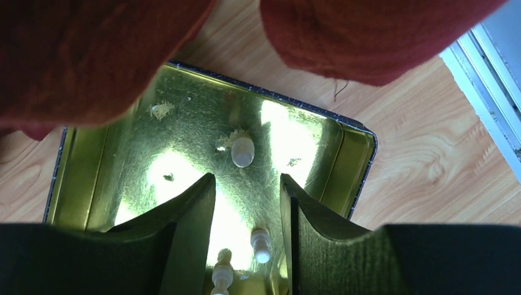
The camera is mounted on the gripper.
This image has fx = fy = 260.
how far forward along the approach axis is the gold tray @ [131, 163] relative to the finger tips about 1.4 in
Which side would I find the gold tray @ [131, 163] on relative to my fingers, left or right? left
